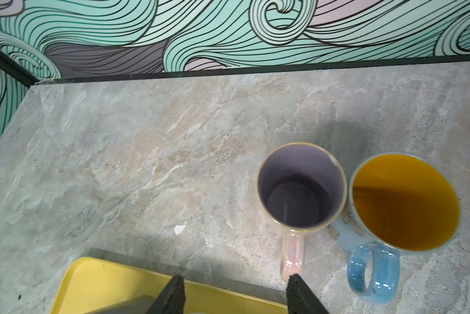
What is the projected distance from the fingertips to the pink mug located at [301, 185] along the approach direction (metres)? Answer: About 0.196 m.
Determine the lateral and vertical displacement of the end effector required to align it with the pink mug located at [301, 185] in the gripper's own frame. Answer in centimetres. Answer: The sideways and vertical offset from the gripper's axis to the pink mug located at [301, 185] is 10.5 cm to the right and 6.3 cm down.
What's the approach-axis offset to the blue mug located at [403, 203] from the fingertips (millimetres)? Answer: 123 mm forward.
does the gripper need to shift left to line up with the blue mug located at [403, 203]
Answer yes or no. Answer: No
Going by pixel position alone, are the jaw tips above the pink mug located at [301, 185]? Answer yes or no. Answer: No.
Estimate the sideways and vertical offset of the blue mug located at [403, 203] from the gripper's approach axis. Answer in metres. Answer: Move 0.196 m to the right and 0.043 m down.
